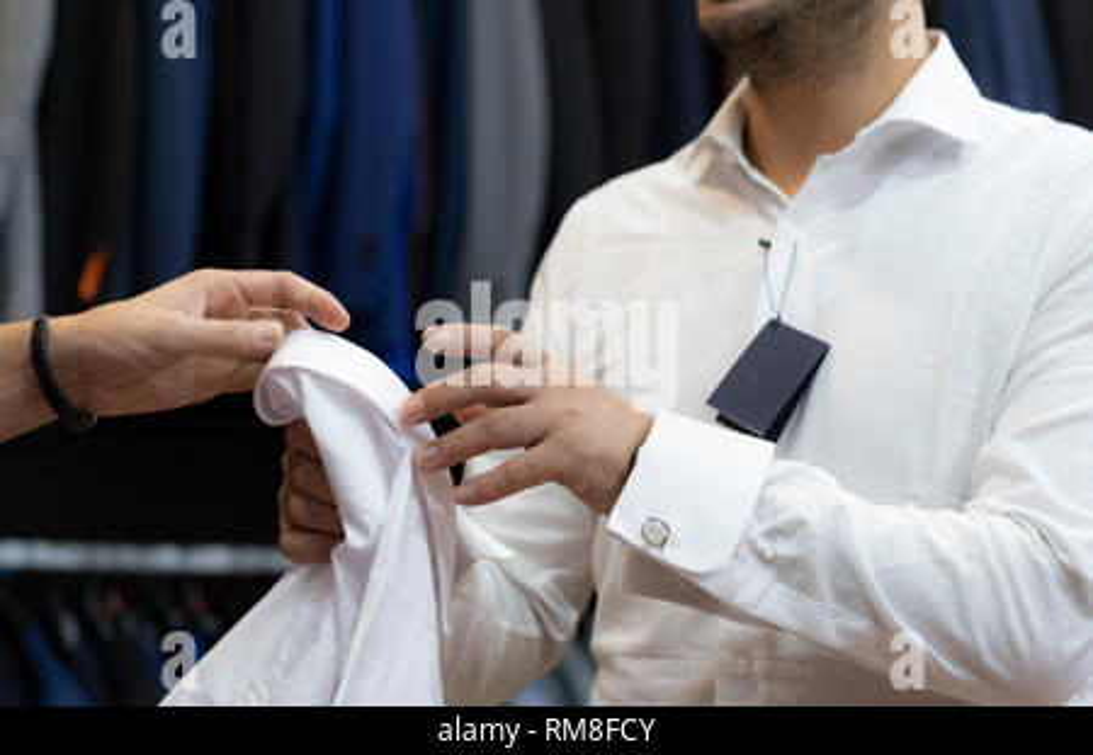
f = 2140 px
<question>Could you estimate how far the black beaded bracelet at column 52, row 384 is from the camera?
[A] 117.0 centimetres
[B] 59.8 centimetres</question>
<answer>A</answer>
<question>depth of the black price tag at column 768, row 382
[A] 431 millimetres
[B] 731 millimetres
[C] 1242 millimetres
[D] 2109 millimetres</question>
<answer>C</answer>
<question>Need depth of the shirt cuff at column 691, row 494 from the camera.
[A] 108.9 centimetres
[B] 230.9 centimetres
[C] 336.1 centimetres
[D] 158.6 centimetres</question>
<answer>A</answer>
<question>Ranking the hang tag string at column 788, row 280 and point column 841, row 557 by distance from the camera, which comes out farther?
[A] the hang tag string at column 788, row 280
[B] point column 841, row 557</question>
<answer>A</answer>
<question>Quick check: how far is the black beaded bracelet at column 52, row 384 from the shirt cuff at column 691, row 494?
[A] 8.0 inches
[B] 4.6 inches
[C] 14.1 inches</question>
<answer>C</answer>
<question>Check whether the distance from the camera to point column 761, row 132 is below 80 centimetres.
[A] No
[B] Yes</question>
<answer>A</answer>
